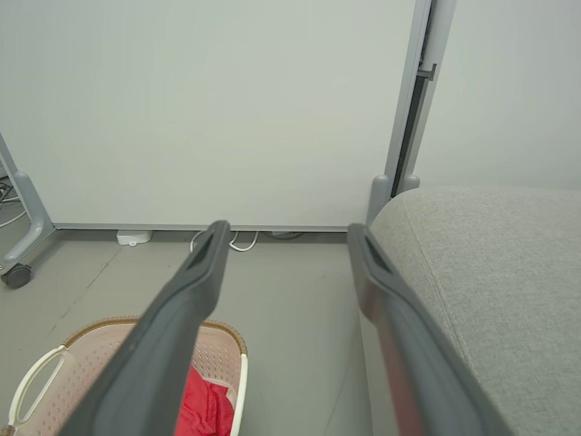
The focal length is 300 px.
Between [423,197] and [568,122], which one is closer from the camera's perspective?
[423,197]

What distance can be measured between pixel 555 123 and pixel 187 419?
948 mm

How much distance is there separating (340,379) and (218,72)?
0.669 m

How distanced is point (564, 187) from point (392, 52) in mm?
600

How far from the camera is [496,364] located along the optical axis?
22.8 centimetres

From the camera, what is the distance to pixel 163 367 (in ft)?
0.203

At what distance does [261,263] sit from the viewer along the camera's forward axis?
82.6 centimetres

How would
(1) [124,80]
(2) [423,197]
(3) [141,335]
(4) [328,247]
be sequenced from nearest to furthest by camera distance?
(3) [141,335] < (2) [423,197] < (1) [124,80] < (4) [328,247]

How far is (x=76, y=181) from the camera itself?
769 mm

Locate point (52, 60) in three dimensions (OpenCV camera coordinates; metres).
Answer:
(-0.511, -0.338, 0.607)

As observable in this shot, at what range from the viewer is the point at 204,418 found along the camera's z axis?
0.425 meters

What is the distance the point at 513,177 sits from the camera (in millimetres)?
745

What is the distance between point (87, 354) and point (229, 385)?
239mm

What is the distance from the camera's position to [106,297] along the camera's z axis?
719mm

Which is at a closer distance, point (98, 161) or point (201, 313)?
point (201, 313)

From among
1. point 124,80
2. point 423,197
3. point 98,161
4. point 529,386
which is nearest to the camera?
point 529,386

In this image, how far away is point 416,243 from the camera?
1.234 ft

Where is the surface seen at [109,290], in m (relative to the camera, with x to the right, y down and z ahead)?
(-0.458, 0.183, 0.738)

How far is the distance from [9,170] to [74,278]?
333mm

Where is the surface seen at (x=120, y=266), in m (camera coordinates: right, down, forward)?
(-0.474, 0.133, 0.813)

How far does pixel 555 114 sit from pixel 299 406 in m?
0.834

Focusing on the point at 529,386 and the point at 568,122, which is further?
the point at 568,122

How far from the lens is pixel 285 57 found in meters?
0.605
